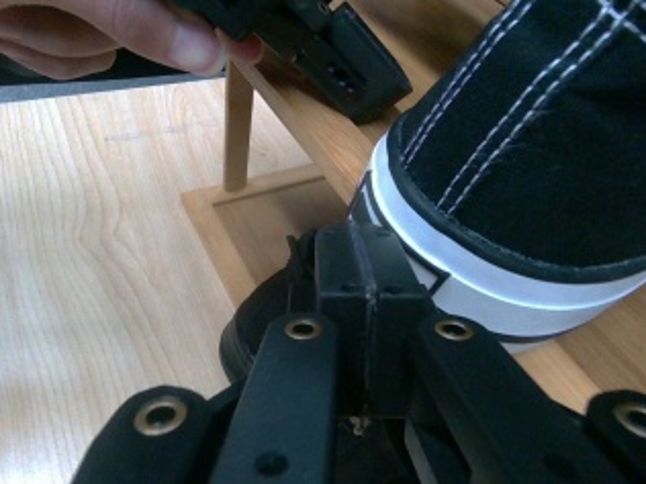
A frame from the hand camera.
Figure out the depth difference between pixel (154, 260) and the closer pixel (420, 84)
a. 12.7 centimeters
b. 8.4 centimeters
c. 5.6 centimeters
a

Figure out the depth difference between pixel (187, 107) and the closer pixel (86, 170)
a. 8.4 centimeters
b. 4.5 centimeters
a

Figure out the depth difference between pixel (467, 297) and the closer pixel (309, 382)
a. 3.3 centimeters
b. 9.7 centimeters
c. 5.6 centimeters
c

